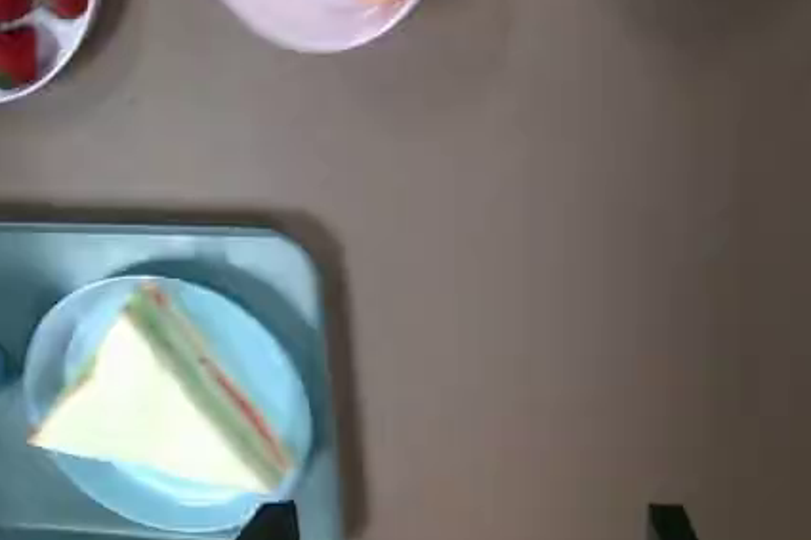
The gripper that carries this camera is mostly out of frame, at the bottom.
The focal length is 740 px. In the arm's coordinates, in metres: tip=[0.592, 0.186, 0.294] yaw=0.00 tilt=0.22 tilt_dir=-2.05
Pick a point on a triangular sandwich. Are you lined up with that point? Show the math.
Triangular sandwich: at (163, 405)
Where the gripper would land: (555, 208)
Offset right in the picture ≈ -0.226 m
Offset up in the picture ≈ -0.107 m
Picture right, in the arm's axes = (cos(yaw), sin(yaw)) = (cos(0.00), sin(0.00)) = (1.000, 0.000)
Picture up, in the arm's axes = (-sin(yaw), cos(yaw)) = (0.000, 1.000)
Move = offset right × picture right + offset up × picture up = -0.226 × (1.000, 0.000) + (-0.107) × (0.000, 1.000) = (-0.226, -0.107) m
Target = tip + move = (0.592, 0.186) + (-0.226, -0.107) = (0.366, 0.079) m
Length of the move = √((-0.226)² + (-0.107)²) = 0.250 m
Lined up (within 0.02 m)? 0.250 ≥ 0.02, so no
